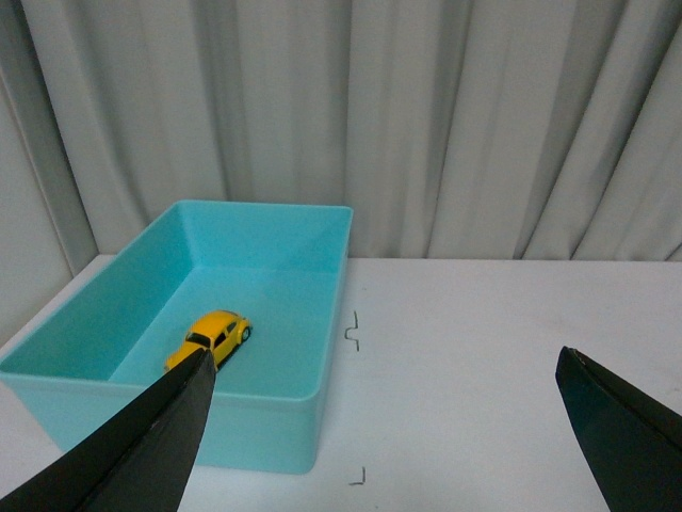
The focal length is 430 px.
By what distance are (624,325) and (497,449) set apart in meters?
0.272

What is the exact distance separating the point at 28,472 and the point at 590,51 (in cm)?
66.3

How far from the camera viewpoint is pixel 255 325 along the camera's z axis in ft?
1.629

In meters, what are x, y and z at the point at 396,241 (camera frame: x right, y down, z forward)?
(0.075, -0.027, 0.568)

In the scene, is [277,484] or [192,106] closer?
[277,484]

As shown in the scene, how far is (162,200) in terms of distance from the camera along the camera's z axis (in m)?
0.558

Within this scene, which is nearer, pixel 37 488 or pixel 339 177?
pixel 37 488

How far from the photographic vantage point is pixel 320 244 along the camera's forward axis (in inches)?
21.48

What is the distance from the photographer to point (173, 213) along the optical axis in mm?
525

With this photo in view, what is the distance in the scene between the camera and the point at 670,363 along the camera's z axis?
0.463 metres

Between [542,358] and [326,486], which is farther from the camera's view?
[542,358]

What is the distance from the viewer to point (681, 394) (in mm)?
426

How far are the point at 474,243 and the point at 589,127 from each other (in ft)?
0.618

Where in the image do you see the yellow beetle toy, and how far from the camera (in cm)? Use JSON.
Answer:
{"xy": [211, 336], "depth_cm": 40.6}

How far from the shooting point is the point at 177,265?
54.5 centimetres

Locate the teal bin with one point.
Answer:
(266, 226)

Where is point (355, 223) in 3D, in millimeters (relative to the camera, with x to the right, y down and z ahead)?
(19, -50, 548)

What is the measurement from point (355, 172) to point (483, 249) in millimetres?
204

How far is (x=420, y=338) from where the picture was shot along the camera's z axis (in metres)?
0.488
